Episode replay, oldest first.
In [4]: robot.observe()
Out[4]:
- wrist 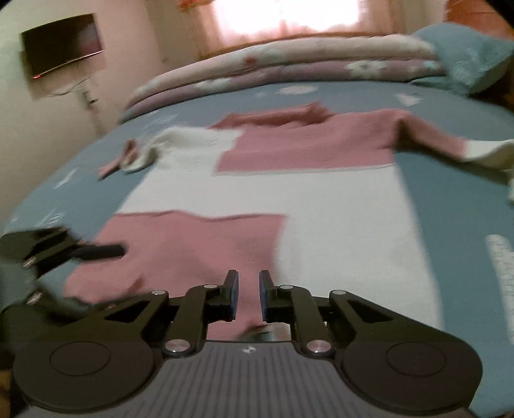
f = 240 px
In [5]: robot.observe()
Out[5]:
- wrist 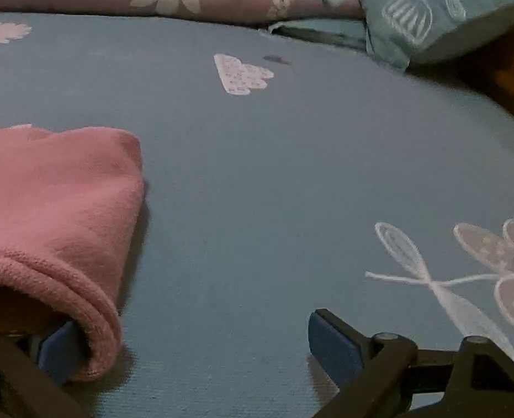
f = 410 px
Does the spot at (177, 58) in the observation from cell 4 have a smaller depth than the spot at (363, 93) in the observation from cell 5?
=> No.
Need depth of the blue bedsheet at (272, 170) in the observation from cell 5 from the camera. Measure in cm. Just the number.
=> 29
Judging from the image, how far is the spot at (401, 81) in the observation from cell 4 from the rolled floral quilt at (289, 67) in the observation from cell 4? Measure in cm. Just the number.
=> 50
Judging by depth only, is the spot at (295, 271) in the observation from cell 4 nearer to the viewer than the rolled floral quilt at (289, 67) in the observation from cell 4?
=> Yes.
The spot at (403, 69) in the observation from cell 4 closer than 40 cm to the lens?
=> No.
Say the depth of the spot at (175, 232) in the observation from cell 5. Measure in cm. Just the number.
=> 22
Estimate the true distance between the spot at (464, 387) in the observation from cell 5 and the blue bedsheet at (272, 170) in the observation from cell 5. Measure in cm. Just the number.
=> 23
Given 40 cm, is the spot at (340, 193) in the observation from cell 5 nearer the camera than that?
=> Yes.
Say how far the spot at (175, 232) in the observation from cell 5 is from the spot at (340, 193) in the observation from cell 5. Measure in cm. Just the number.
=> 13
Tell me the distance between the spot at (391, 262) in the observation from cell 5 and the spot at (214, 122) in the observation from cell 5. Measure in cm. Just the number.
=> 19
